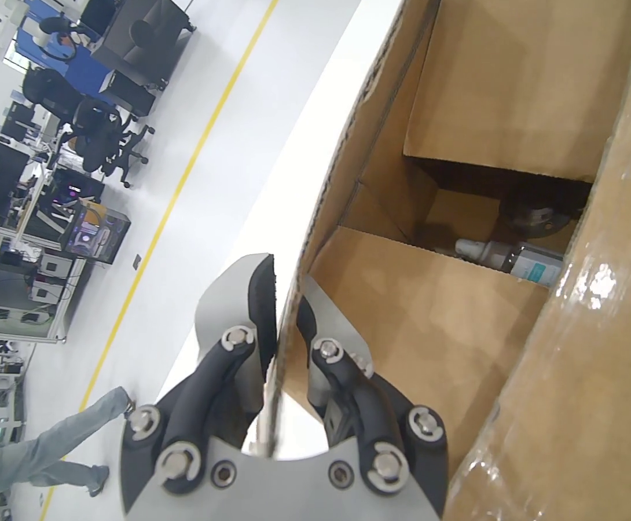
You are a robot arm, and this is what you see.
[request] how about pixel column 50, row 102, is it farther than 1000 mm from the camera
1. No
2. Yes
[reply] 2
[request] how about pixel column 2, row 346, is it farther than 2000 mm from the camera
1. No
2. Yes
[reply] 2
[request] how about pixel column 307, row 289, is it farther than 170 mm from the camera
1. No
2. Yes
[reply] 1
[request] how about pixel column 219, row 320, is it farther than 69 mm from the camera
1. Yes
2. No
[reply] 1
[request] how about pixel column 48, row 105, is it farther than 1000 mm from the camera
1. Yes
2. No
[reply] 1
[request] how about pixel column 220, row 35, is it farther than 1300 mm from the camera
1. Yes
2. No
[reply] 1
